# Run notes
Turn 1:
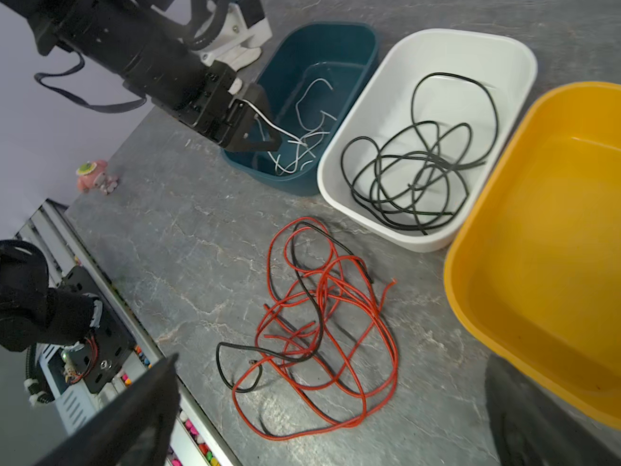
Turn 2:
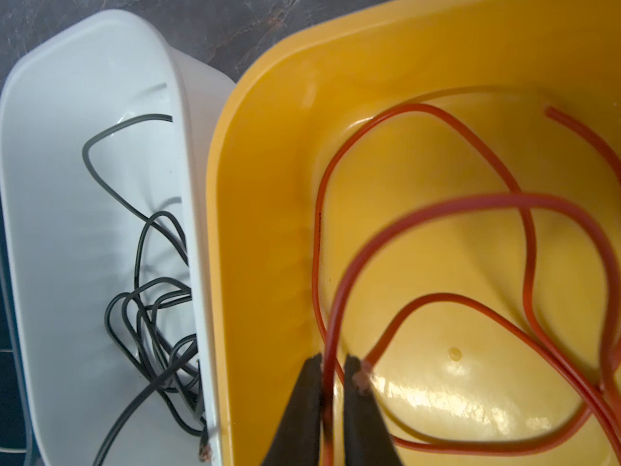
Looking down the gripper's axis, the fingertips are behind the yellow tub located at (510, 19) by 3.1 cm.
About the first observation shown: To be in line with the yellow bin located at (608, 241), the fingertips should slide 25.2 cm right.
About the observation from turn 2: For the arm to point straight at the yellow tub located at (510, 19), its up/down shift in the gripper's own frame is 8.8 cm up.
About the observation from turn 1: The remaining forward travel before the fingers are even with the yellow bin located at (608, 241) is 17.3 cm.
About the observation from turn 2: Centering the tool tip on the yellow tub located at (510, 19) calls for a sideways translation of 4.8 cm right.
